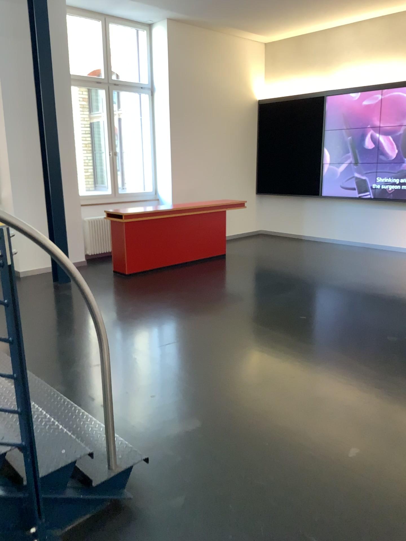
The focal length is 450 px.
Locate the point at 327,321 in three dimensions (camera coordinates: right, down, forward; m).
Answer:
(1.25, 0.56, 4.49)

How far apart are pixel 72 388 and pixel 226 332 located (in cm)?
163

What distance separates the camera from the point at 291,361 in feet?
11.9

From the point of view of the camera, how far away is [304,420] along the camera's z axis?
9.16 ft

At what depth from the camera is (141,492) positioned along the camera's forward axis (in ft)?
7.21

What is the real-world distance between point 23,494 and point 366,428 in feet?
6.30

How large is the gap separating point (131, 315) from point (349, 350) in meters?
2.13

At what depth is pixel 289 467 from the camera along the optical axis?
2.37 meters

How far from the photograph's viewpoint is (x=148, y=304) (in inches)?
193

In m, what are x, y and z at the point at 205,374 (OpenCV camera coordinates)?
(0.02, 0.83, 3.42)

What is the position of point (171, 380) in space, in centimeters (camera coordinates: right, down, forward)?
(-23, 86, 333)

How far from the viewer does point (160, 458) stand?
2439mm

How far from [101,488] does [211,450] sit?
69 cm

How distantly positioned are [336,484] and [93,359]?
2189 millimetres

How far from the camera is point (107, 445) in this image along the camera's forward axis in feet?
6.87

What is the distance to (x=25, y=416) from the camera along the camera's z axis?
1625 mm

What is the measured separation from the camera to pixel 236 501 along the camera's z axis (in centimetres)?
214
